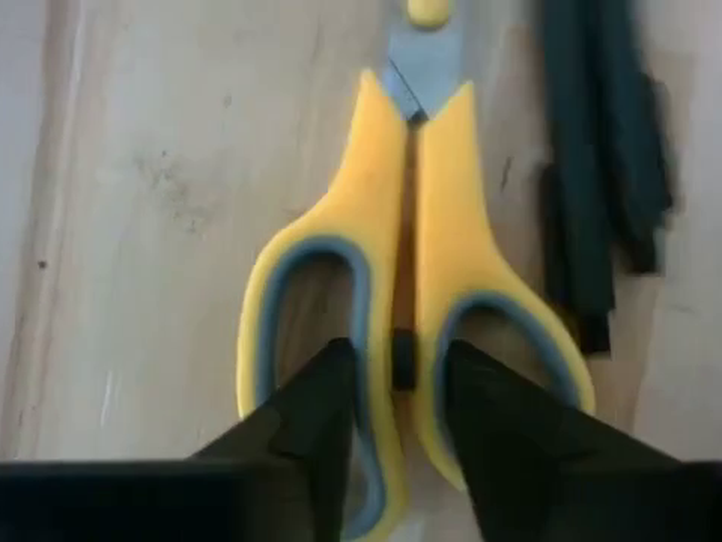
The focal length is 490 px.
(1) The surface at (345, 77) — depth?
A) 9.4 centimetres
B) 6.7 centimetres
Solution: A) 9.4 centimetres
(2) Judge whether the slim dark pens at (603, 143) lies more than 4 centimetres away from the camera.
A) Yes
B) No
Solution: A) Yes
(3) For this image, determine the depth of the yellow-handled scissors at (455, 226).
A) 8.8 centimetres
B) 18.4 centimetres
Solution: A) 8.8 centimetres
(4) Has the surface at (176, 204) got more than 6 centimetres of space between it and the camera?
A) Yes
B) No
Solution: A) Yes
(5) What depth would a depth sensor at the camera report for the surface at (173, 437)?
A) 23.8 centimetres
B) 36.7 centimetres
C) 10.0 centimetres
D) 15.4 centimetres
Solution: C) 10.0 centimetres
(6) What distance separates the surface at (423, 429) from the camera?
A) 9.0 centimetres
B) 0.9 centimetres
C) 2.0 centimetres
D) 4.2 centimetres
Solution: A) 9.0 centimetres
(7) What's the distance from my viewpoint to the surface at (202, 104)?
A) 6.7 centimetres
B) 9.6 centimetres
Solution: B) 9.6 centimetres
(8) please estimate depth for the surface at (325, 170)
A) 4.9 centimetres
B) 9.6 centimetres
Solution: B) 9.6 centimetres
